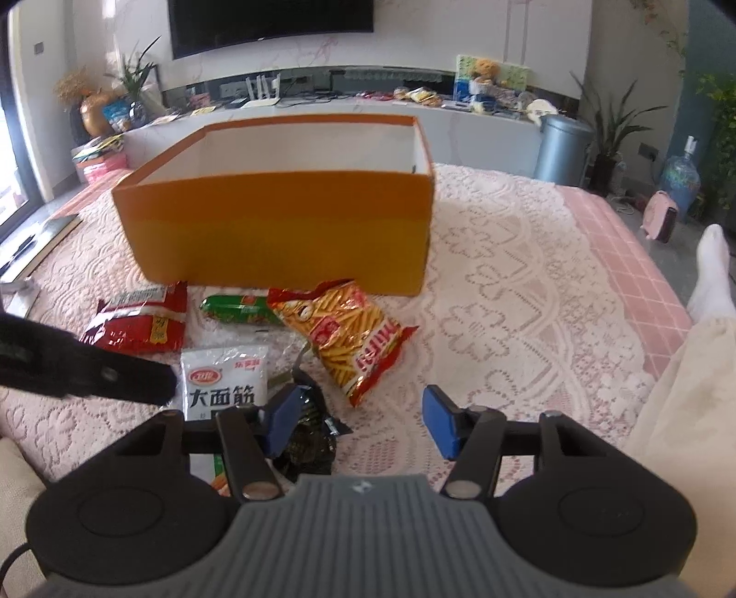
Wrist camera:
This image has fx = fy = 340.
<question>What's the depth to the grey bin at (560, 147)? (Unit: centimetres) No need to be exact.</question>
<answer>From the viewpoint of this photo, the grey bin at (560, 147) is 125 cm away.</answer>
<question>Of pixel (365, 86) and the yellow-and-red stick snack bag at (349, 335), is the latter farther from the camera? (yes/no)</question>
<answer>No.</answer>
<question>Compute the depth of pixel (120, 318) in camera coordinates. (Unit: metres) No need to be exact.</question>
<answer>Measured from the camera, pixel (120, 318) is 0.25 m away.</answer>
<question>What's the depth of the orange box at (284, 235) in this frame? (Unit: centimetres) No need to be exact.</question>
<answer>Looking through the camera, the orange box at (284, 235) is about 27 cm away.</answer>
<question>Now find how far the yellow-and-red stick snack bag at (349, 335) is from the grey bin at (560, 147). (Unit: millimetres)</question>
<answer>Measured in 3D, the distance from the grey bin at (560, 147) to the yellow-and-red stick snack bag at (349, 335) is 1552 mm.</answer>
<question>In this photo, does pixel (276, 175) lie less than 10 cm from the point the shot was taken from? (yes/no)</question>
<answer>No.</answer>
